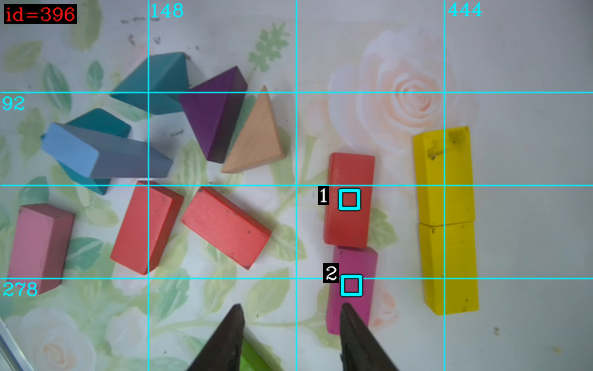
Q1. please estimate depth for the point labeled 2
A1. 14.8 cm

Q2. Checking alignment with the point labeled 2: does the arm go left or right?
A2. right

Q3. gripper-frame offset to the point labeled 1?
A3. 4.0 cm right, 2.0 cm up, 6.5 cm forward

